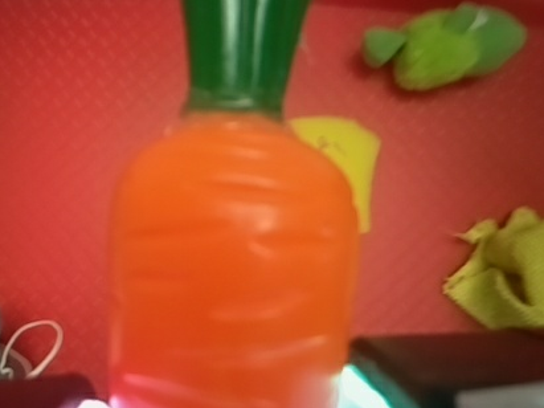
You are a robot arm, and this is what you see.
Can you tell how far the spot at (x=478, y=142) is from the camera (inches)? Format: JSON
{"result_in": 9.5}
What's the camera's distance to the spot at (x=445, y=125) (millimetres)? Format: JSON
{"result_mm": 240}
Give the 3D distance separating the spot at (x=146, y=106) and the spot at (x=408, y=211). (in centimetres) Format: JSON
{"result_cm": 14.6}
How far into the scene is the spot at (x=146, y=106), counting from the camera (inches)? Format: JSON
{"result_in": 8.9}
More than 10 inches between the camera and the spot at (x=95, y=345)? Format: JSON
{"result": false}
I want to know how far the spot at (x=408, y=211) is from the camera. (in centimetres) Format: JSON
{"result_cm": 23.3}
